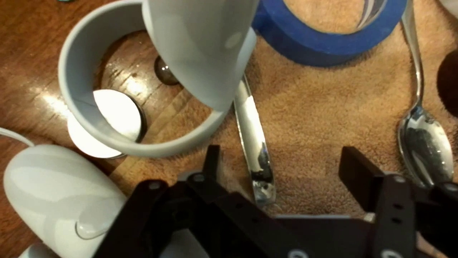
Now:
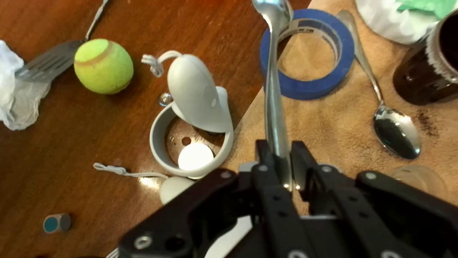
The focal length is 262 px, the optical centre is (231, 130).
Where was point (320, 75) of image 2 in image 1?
[343, 28]
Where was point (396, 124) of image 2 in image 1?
[434, 140]
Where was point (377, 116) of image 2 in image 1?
[409, 123]
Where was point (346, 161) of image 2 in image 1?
hidden
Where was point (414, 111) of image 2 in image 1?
[450, 125]
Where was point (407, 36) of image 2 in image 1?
out of view
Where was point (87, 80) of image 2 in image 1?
out of view
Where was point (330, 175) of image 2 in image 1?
on the gripper
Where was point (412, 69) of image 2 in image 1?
out of view
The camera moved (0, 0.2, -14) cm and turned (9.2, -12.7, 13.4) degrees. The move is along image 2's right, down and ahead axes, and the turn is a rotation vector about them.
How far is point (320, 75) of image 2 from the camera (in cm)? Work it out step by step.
Same point in image 1: (343, 28)
Lens distortion: small
With the camera's turn undone = (343, 28) rotated by (-9.2, 12.7, -13.4) degrees = (385, 34)
Shift in x = 385 - 320 = 65 px
Pixels from centre = 385 - 231 = 154 px
Depth = (focal length × move right - pixels from centre × move ahead) / shift = (262 × 0 - 154 × (-14)) / 65 = (0 - (-2156)) / 65 = 2156 / 65 = 33.2 cm
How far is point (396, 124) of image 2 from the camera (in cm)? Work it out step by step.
Same point in image 1: (434, 140)
Lens distortion: small
With the camera's turn undone = (434, 140) rotated by (-9.2, 12.7, -13.4) degrees = (551, 123)
Shift in x = 551 - 396 = 155 px
Pixels from centre = 551 - 231 = 320 px
Depth = (focal length × move right - pixels from centre × move ahead) / shift = (262 × 0 - 320 × (-14)) / 155 = (0 - (-4480)) / 155 = 4480 / 155 = 28.9 cm
